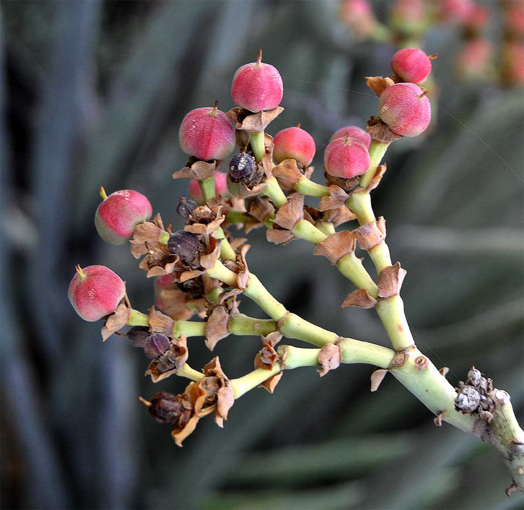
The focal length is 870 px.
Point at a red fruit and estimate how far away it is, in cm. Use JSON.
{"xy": [257, 86], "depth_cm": 15.4}
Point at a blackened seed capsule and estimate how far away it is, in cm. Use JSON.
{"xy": [165, 407], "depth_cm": 15.4}
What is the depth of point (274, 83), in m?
0.15
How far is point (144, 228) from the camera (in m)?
0.16
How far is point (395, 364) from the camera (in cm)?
15.2
